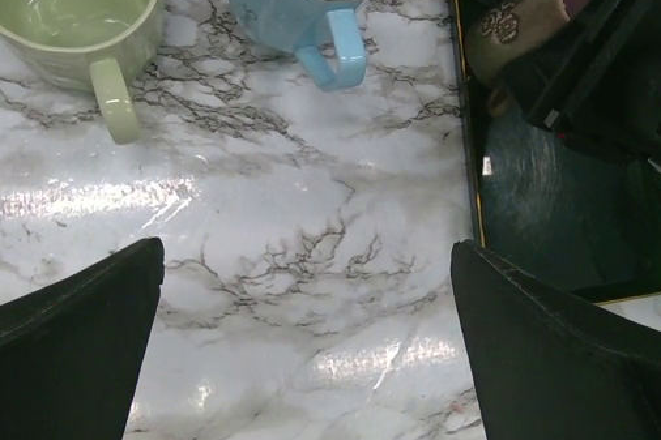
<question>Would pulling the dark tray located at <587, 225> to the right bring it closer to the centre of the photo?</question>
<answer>No</answer>
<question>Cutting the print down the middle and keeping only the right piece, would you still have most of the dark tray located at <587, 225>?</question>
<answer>Yes</answer>
